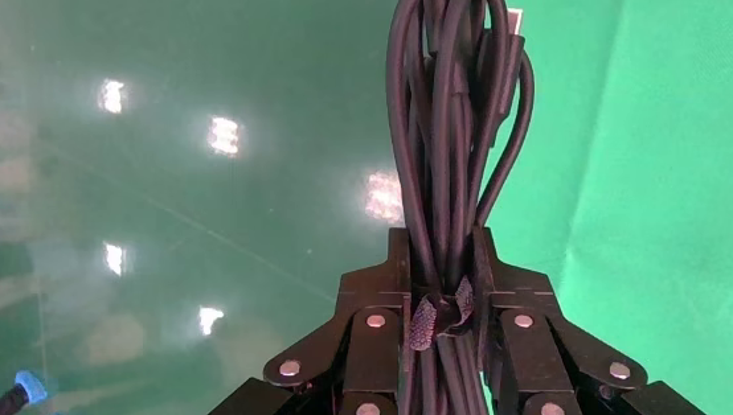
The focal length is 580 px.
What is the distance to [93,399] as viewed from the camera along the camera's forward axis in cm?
88.2

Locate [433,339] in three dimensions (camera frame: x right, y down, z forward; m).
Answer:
(0.018, 0.036, 0.154)

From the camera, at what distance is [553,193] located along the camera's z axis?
36.0 cm

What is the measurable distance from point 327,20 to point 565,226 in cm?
24.0

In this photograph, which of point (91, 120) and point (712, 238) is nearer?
point (712, 238)

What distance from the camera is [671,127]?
1.011 ft

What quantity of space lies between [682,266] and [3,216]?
3.274 ft

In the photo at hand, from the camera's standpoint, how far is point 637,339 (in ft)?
1.109

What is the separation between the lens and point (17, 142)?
2.849ft

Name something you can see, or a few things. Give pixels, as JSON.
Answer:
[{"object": "looped black data cable", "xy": [447, 85]}]

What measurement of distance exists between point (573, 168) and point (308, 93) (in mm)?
228

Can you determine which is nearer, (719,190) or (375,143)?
(719,190)

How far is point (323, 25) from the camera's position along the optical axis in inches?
17.99

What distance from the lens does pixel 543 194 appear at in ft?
1.197

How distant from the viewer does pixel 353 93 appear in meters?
0.449

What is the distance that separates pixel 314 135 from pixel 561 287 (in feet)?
0.768

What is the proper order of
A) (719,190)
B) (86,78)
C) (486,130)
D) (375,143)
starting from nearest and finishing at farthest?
1. (486,130)
2. (719,190)
3. (375,143)
4. (86,78)

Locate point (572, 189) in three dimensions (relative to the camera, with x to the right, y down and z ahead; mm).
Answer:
(129, -11, 352)
